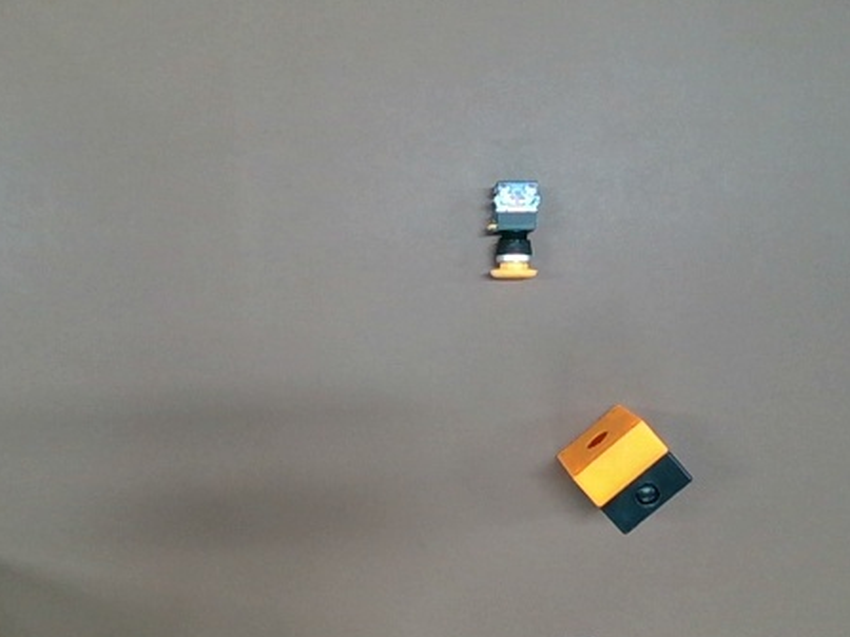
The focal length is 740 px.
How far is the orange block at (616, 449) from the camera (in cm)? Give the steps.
Real size ≈ 7.1 cm
Opposite edges: (576, 483), (646, 424)
Size in pixels = √((646 - 576)² + (483 - 424)²) = 92 px
Distance = focal length · real size / size in pixels = 740 · 7.1 / 92 = 57.1 cm
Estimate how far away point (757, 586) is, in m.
0.668
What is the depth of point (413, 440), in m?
0.658
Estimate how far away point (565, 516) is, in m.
0.664
